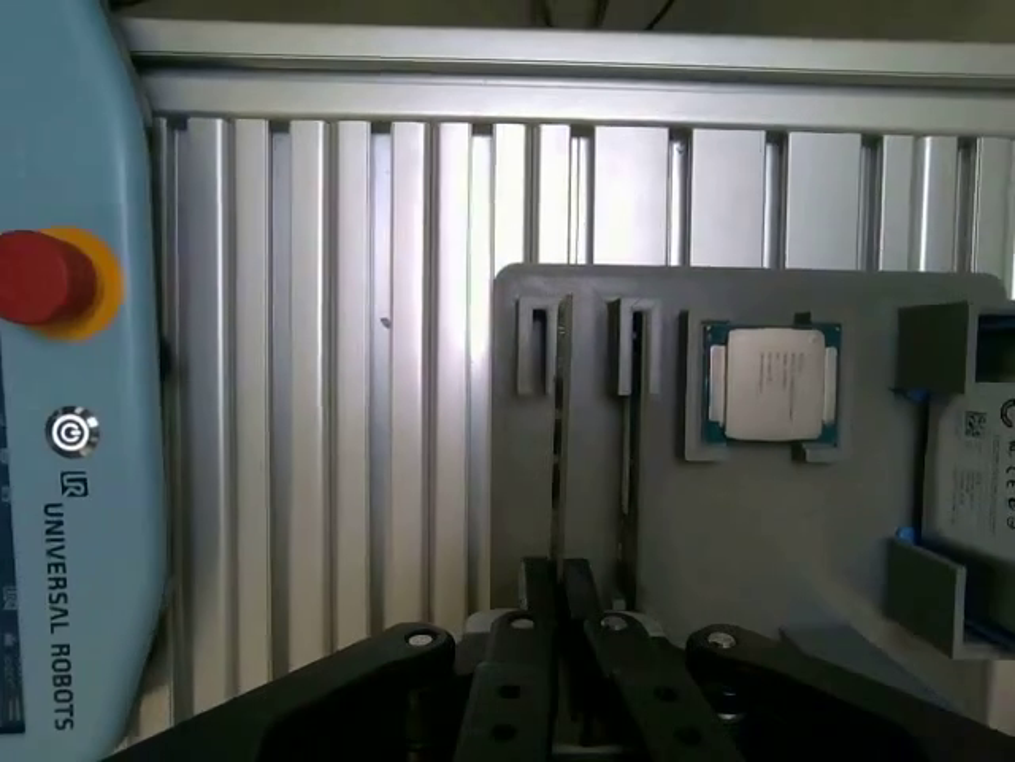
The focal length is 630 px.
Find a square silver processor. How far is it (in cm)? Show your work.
Pixel: (769, 373)
Edges: (709, 384), (834, 384)
Size in the image = 834 − 709 = 125 px
Actual size ≈ 4.9 cm
Distance from the camera = focal length × actual size / size in the image = 630 × 4.9 / 125 = 24.7 cm
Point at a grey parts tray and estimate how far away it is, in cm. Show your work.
Pixel: (763, 538)
Edges: (494, 451), (919, 458)
Size in the image = √((919 − 494)² + (458 − 451)²) = 425 px
Actual size ≈ 17.2 cm
Distance from the camera = focal length × actual size / size in the image = 630 × 17.2 / 425 = 25.5 cm
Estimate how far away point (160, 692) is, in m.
0.254
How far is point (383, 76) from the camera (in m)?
0.247
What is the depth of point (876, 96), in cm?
25.2
